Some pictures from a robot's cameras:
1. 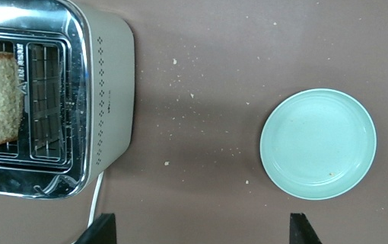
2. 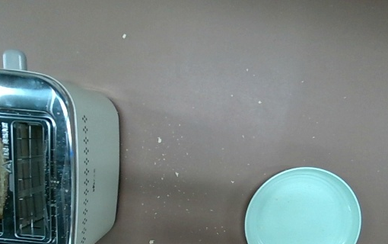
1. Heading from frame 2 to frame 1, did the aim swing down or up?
down
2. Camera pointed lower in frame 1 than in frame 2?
yes
